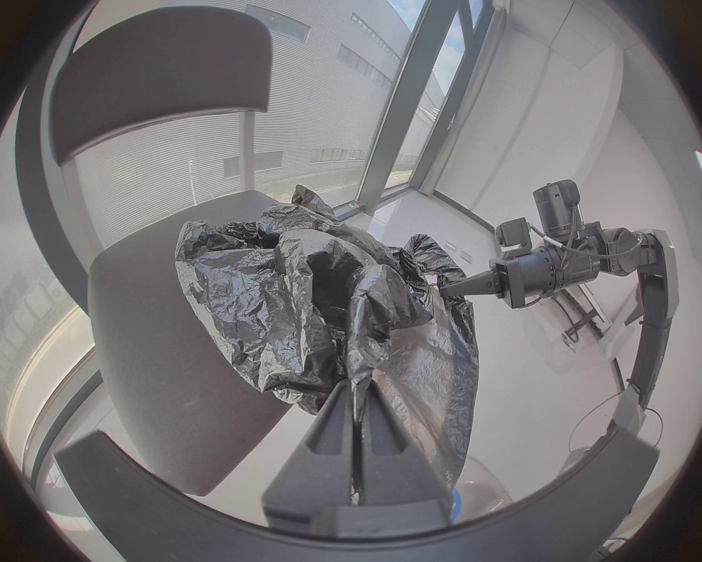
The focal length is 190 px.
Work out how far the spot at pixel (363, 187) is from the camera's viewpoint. About 1.34 m.
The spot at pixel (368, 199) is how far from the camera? About 1.36 m.
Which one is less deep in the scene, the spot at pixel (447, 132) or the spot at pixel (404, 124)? The spot at pixel (404, 124).
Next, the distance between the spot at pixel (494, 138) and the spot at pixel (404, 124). About 2.09 m.
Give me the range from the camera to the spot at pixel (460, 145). About 2.10 m.
